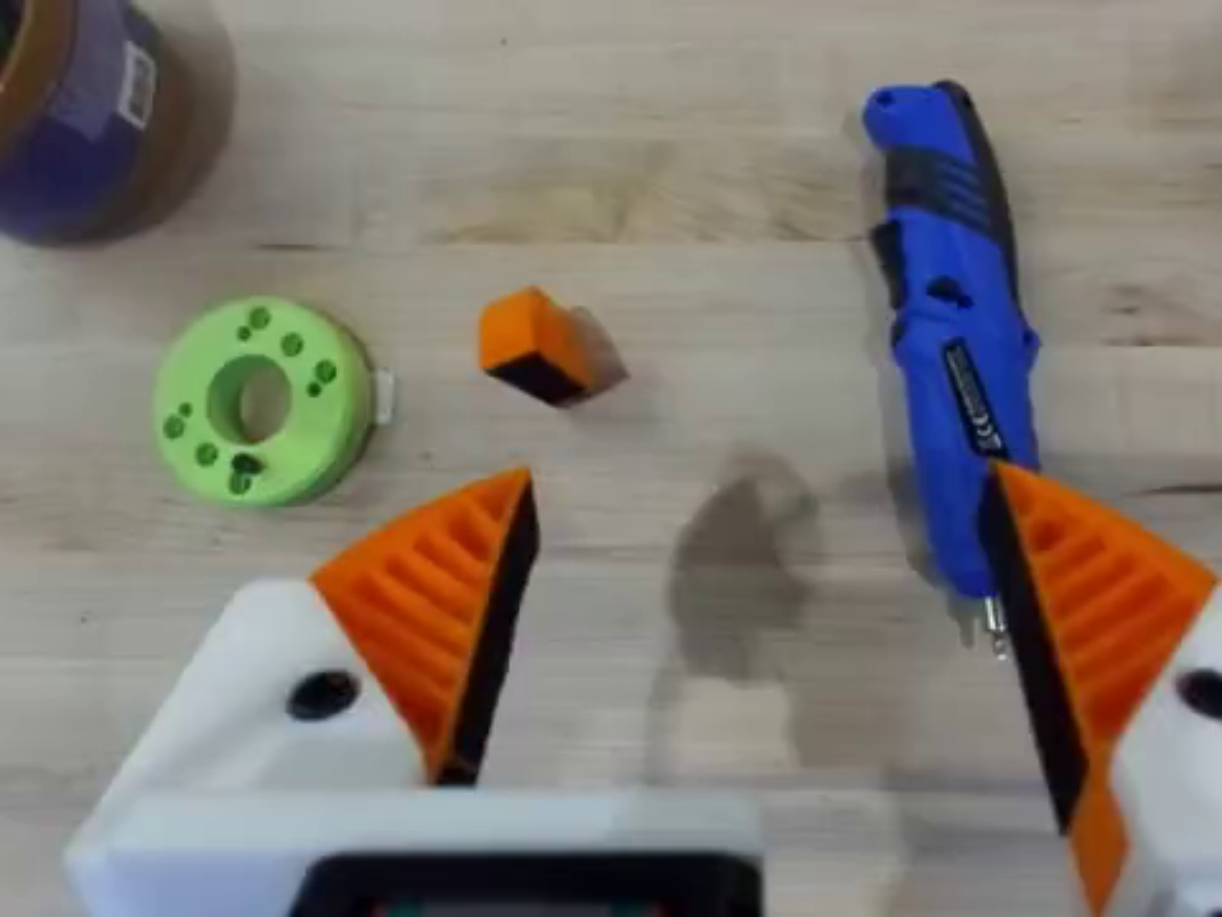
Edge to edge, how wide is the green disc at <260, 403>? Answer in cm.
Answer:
9.3 cm
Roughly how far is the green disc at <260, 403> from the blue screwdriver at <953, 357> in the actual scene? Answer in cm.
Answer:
29.4 cm
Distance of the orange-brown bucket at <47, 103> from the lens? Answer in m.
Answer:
0.342 m
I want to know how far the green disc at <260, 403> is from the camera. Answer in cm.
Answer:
40.5 cm
